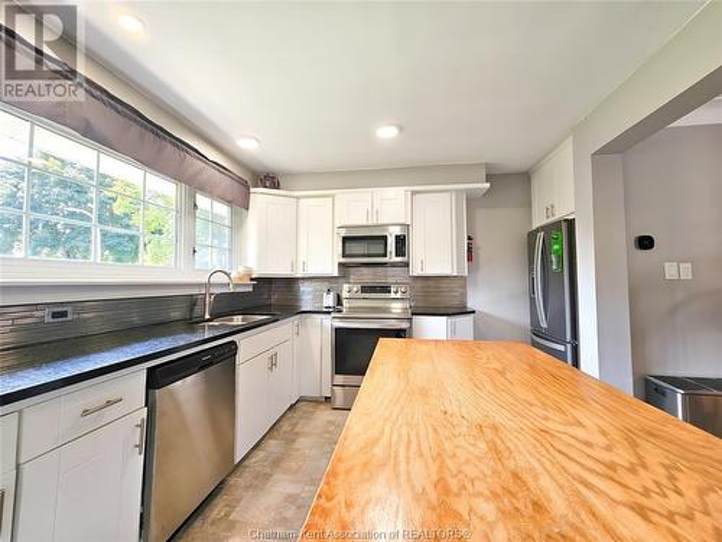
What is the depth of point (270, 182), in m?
3.326
